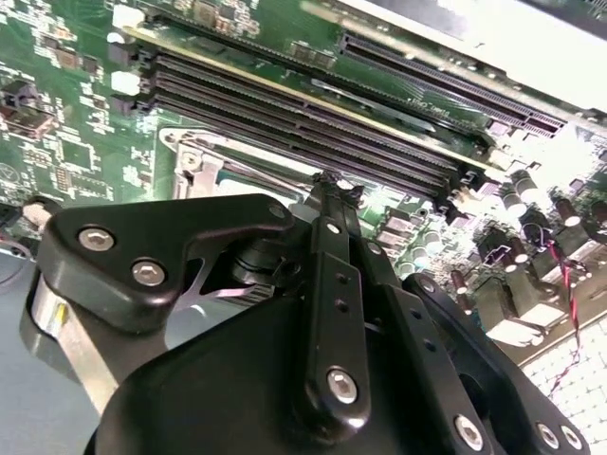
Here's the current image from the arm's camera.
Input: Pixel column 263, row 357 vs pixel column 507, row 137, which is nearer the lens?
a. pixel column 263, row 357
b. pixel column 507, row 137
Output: a
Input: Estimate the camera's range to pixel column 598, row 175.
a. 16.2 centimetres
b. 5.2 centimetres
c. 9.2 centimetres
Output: a
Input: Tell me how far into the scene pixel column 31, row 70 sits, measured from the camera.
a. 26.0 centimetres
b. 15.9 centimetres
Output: b
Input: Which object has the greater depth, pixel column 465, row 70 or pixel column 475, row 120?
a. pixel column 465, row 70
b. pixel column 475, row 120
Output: b
